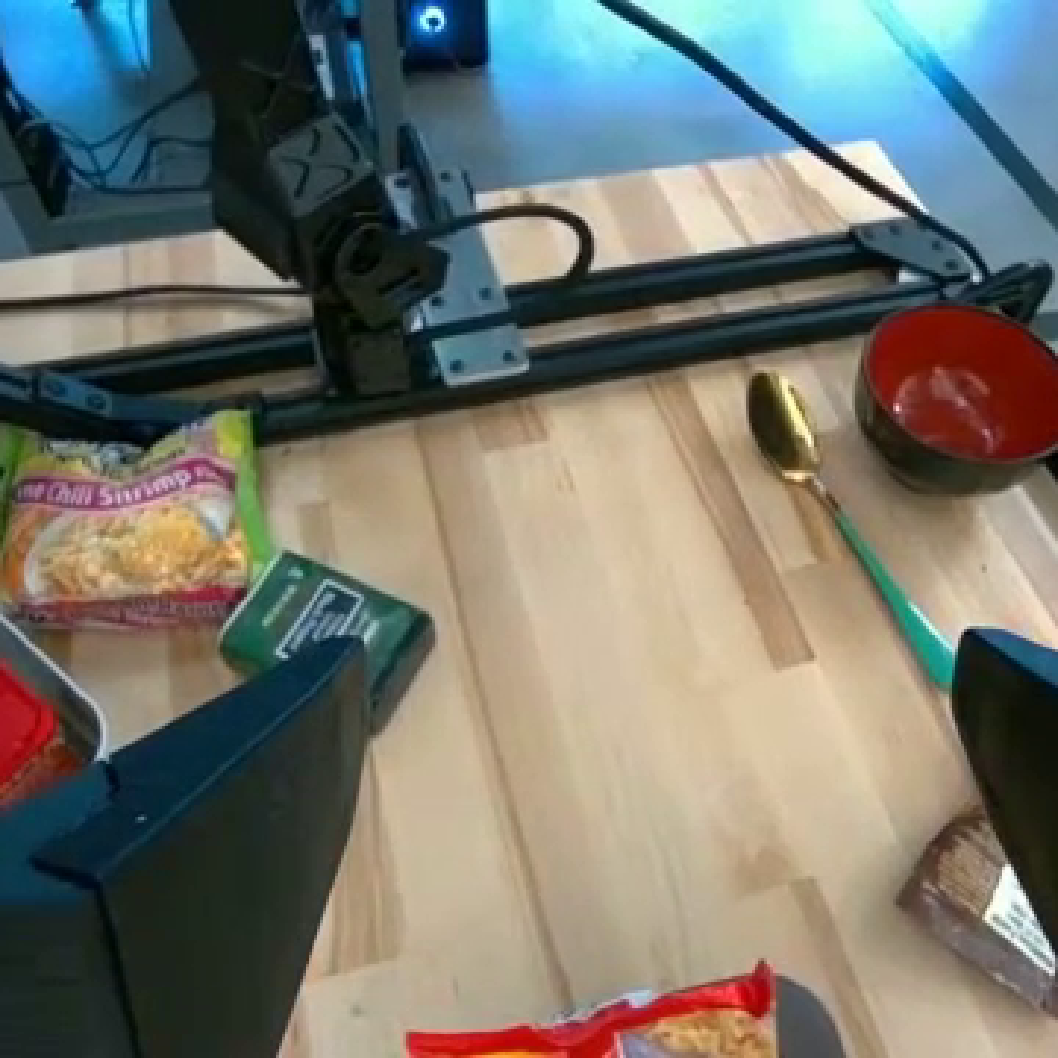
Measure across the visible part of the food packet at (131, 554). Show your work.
Actual size: about 9.1 cm
Edges: (121, 446), (138, 628)
Apparent size = sqrt((138 - 121)^2 + (628 - 446)^2) = 183 px
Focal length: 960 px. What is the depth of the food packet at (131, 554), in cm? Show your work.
Depth = focal length * actual size / apparent size = 960 * 9.1 / 183 = 47.7 cm
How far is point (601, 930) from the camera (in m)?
0.402
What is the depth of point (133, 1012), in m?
0.062
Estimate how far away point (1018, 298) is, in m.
0.600
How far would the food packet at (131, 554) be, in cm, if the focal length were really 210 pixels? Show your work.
Depth = focal length * actual size / apparent size = 210 * 9.1 / 183 = 10.4 cm
